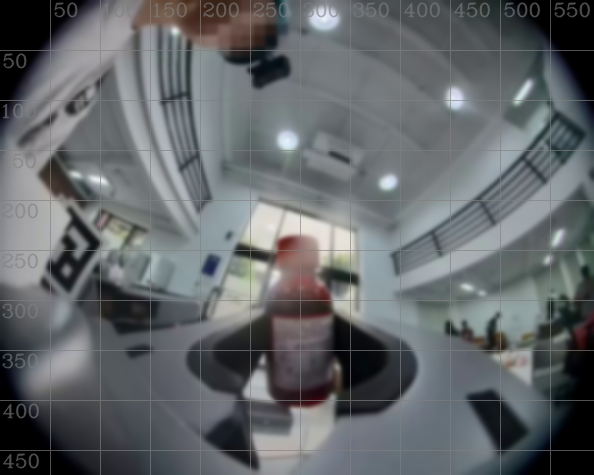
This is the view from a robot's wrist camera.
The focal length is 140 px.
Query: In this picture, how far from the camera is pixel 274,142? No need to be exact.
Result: Roughly 3.8 m.
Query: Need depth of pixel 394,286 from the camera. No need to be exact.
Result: Roughly 3.8 m.
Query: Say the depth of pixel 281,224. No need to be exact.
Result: Roughly 4.1 m.
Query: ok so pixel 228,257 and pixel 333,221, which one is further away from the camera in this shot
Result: Pixel 333,221.
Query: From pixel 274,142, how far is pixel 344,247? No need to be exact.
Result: Roughly 4.0 m.
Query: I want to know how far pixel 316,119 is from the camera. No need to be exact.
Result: Roughly 3.2 m.
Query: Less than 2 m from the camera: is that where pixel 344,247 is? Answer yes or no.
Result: No.
